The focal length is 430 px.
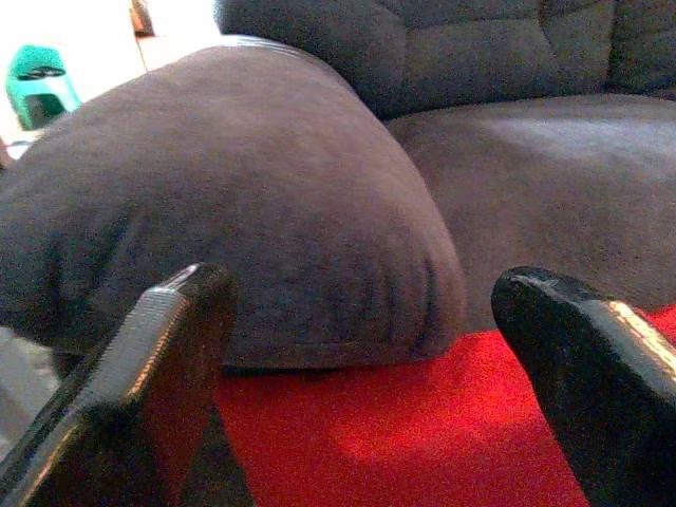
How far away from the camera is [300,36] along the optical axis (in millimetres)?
635

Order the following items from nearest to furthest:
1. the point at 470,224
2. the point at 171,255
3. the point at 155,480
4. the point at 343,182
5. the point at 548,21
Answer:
the point at 155,480, the point at 171,255, the point at 343,182, the point at 470,224, the point at 548,21

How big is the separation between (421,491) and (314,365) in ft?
0.27

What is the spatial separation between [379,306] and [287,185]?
0.07 m

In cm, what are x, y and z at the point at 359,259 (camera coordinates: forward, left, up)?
(20.5, -0.9, -0.3)

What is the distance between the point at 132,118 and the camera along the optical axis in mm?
230

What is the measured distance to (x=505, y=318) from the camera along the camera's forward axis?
9.9cm

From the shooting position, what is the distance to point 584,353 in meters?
0.07

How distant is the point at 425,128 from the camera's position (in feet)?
1.95

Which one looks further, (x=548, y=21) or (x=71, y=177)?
(x=548, y=21)

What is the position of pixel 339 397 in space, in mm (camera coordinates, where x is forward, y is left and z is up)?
(236, 0, -80)

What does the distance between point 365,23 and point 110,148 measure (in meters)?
0.54

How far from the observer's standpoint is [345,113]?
0.31m

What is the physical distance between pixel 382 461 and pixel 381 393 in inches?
1.39

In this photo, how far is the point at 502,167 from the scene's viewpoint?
0.44m

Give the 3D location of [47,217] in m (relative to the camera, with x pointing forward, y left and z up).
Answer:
(0.185, 0.128, 0.016)

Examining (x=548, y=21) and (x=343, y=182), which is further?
(x=548, y=21)

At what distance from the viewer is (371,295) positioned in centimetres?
21.1

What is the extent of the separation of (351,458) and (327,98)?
24.7cm

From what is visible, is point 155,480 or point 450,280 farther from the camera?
point 450,280

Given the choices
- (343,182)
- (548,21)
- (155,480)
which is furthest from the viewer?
(548,21)

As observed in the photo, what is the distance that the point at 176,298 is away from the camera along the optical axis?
7.6cm

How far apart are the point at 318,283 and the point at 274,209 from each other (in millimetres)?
40
